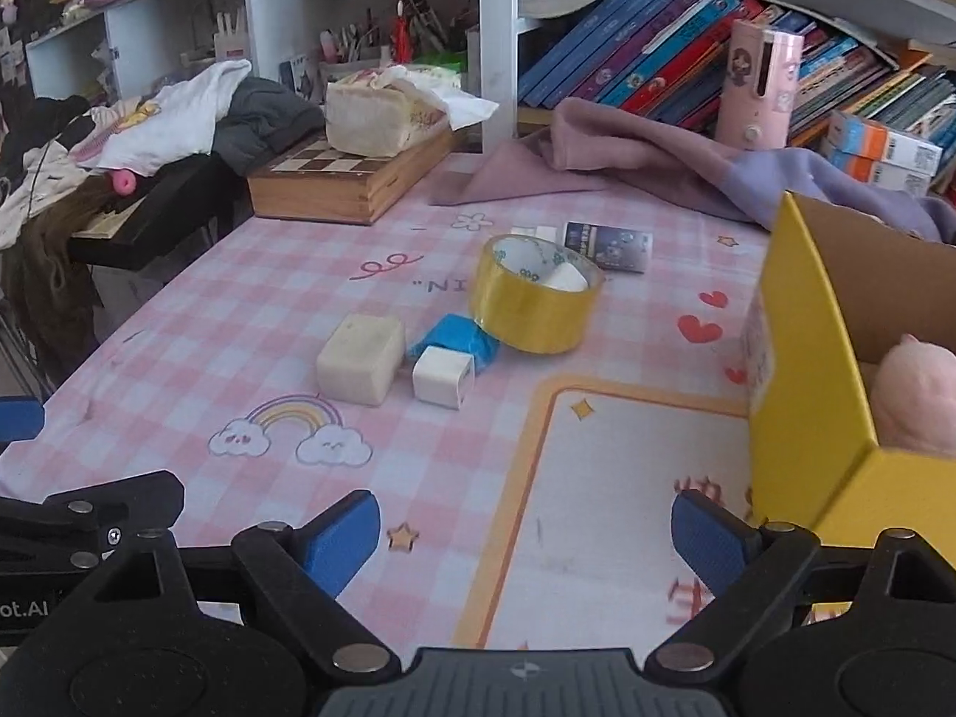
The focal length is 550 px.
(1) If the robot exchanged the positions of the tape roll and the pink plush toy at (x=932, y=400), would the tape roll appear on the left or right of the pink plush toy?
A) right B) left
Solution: A)
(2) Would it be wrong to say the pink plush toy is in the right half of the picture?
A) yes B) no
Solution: B)
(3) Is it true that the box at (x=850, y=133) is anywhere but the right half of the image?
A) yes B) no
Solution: B)
